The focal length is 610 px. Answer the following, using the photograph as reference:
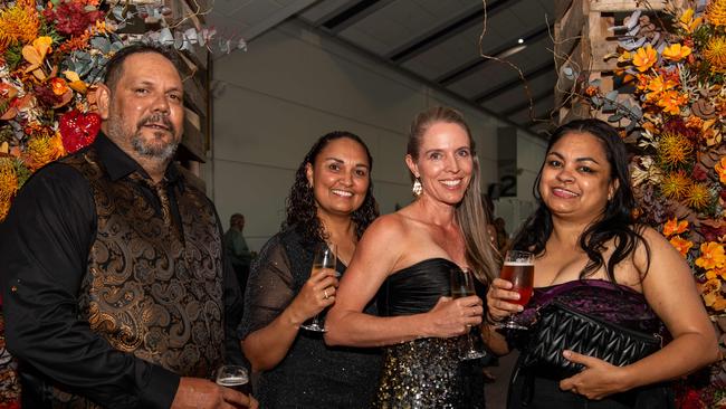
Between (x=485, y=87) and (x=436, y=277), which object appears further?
(x=485, y=87)

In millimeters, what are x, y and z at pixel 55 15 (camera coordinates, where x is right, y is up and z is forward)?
(-1012, 622, 2004)

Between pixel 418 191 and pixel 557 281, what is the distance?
610 mm

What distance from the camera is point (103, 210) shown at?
1.69 metres

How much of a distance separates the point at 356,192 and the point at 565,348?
41.8 inches

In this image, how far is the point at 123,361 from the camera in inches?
62.7

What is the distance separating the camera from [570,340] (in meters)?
2.03

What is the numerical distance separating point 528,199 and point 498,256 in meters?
19.0

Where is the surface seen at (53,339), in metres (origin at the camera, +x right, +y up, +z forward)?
(-0.77, -0.34, 1.52)

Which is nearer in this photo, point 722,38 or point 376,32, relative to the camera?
point 722,38

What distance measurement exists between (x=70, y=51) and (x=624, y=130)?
2227 mm

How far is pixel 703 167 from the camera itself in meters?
2.43

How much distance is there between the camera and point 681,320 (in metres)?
1.96

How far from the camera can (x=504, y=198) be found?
56.7ft

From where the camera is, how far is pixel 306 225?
266cm

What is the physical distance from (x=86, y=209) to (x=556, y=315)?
1512mm

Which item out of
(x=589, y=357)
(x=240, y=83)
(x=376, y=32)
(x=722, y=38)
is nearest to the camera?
(x=589, y=357)

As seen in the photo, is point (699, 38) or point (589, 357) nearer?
point (589, 357)

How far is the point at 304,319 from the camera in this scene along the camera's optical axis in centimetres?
215

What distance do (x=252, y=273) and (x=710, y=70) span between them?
2.00 metres

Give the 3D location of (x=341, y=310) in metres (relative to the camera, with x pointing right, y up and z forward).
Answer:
(-0.08, -0.36, 2.11)

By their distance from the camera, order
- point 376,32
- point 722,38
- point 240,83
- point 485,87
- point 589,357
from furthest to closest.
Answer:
point 485,87
point 376,32
point 240,83
point 722,38
point 589,357

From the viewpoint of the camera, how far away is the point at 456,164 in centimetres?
224
